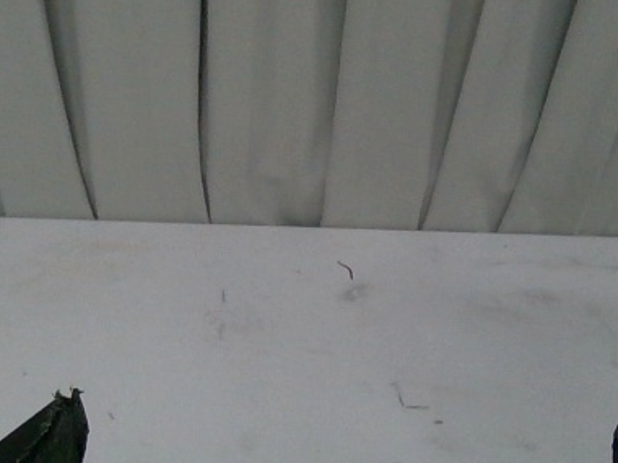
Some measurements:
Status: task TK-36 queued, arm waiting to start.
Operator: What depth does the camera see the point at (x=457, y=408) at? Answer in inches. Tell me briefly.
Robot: Close to 18.6 inches.
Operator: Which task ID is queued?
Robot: The queued task is TK-36.
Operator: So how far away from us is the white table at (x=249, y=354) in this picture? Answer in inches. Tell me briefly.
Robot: Maybe 20.1 inches.
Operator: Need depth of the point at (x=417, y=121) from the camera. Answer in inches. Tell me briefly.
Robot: That's 24.5 inches.
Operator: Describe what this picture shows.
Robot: A mostly bare white surface with a few dark marks or scraps on it sits in front of a grey pleated curtain, with dark gripper tips showing at the lower edges.
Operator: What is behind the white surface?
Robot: A pale grey pleated curtain hangs behind the white surface.
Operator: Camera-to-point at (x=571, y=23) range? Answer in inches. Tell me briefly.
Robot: Roughly 22.7 inches.
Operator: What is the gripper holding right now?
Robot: The gripper doesn't appear to be holding anything.
